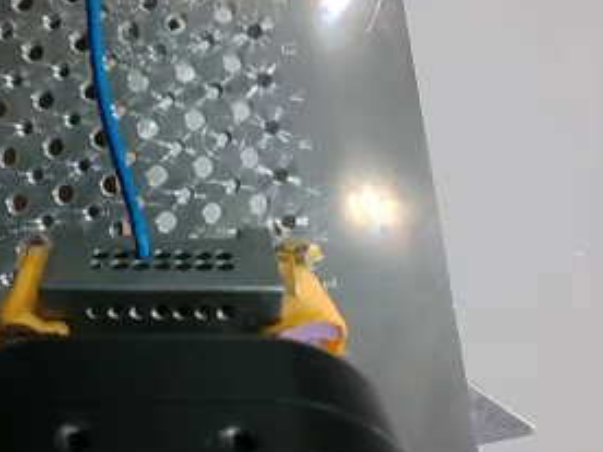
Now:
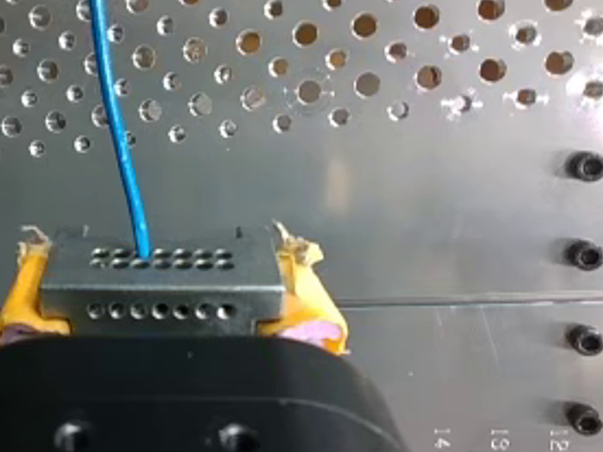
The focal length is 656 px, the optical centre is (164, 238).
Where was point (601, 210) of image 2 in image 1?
out of view
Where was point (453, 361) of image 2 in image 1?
out of view
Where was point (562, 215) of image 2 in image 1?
out of view
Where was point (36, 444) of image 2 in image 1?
on the gripper
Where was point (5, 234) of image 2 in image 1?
out of view
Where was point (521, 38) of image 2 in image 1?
out of view
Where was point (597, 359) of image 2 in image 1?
out of view
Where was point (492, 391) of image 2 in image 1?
out of view
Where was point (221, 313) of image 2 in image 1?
moved
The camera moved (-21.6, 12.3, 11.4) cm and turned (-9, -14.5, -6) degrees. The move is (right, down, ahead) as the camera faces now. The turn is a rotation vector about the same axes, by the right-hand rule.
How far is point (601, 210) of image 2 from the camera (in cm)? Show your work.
Match in image 1: out of view, so can't triangulate
Depth ~ 23.4 cm
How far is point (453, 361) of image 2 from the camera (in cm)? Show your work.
Match in image 1: out of view, so can't triangulate
Depth ~ 25.7 cm
